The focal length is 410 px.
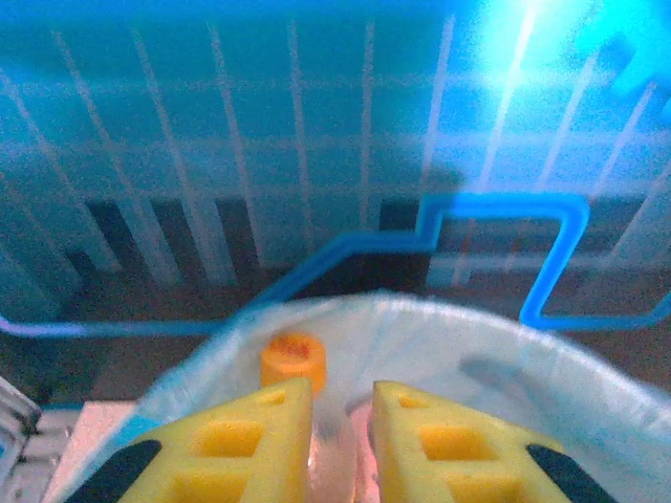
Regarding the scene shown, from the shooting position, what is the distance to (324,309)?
0.191 m

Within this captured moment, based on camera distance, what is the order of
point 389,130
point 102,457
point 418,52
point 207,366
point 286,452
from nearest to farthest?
point 286,452 < point 102,457 < point 207,366 < point 418,52 < point 389,130

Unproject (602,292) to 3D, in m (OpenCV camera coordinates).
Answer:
(0.220, 0.035, 0.333)

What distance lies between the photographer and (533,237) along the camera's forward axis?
0.289 m

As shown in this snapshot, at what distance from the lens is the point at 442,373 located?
223 mm

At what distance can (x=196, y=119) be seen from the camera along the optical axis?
22.6 cm

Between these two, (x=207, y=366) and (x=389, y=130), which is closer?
(x=207, y=366)

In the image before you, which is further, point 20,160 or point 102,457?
point 20,160

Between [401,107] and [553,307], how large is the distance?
9.19 inches

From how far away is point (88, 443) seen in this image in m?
0.440

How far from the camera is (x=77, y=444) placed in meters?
0.440

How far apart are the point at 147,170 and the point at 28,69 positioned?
0.073 meters

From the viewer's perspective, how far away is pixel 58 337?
381 millimetres

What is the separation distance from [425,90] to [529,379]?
155mm

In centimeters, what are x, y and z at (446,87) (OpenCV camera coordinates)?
(5.8, -8.6, 21.3)

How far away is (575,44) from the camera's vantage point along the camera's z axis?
0.649 ft

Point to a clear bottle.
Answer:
(336, 461)

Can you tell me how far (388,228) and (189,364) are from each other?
16.4 cm
